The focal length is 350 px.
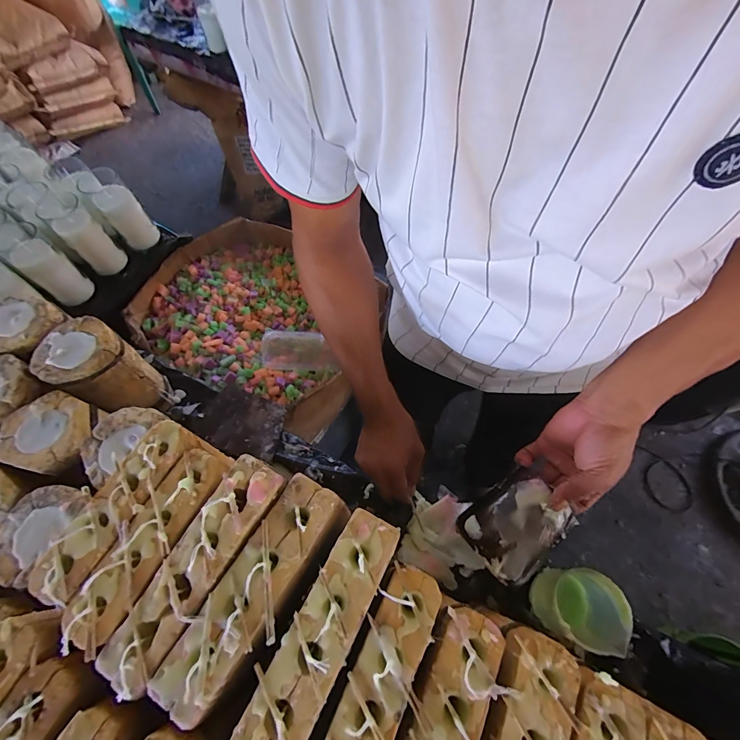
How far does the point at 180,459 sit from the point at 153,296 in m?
0.529

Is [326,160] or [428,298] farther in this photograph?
[428,298]

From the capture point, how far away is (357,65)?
193 millimetres

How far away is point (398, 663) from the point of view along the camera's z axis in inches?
10.27

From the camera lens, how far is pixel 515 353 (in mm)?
341

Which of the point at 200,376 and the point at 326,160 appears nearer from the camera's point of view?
the point at 326,160

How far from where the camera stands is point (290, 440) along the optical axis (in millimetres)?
542

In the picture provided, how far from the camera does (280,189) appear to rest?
339mm

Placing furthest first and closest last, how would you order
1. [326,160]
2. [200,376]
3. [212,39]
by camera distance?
[212,39], [200,376], [326,160]

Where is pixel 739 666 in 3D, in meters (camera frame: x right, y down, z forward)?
(0.885, 0.710, 0.849)

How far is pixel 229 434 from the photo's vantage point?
1.773 feet

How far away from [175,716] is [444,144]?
0.410 meters

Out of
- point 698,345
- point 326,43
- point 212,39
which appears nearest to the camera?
point 326,43

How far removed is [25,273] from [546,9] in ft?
2.395

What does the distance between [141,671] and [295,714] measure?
0.118 metres

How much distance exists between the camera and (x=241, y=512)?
30.6cm

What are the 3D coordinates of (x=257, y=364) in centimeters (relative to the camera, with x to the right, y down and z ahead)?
(-21.5, -1.1, 67.5)

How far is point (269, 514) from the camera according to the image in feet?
1.015

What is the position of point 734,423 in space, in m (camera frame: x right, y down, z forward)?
(1.264, 0.187, 1.230)

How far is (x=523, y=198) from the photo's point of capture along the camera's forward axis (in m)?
0.218

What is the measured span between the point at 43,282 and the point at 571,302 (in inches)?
29.48

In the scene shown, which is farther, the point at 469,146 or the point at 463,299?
the point at 463,299

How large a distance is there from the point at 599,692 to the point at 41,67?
110.87 inches
